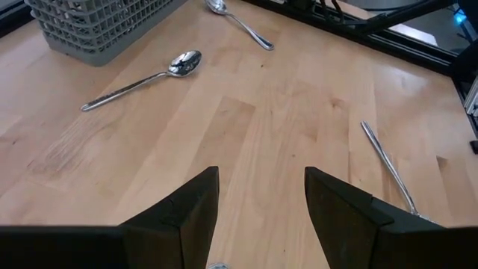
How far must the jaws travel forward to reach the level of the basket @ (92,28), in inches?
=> Estimated 8.4 in.
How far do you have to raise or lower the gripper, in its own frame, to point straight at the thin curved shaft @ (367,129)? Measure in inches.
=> It's 2.4 in down in the gripper's frame.
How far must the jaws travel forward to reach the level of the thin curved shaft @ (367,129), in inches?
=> Estimated 10.0 in.
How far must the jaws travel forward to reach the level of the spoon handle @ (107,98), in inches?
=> Estimated 7.8 in.
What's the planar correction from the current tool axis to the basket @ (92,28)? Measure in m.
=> Move the gripper 0.188 m left and 0.079 m up.
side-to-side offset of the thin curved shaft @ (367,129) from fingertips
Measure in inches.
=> Should be 7.2 in right.
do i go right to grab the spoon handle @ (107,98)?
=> No
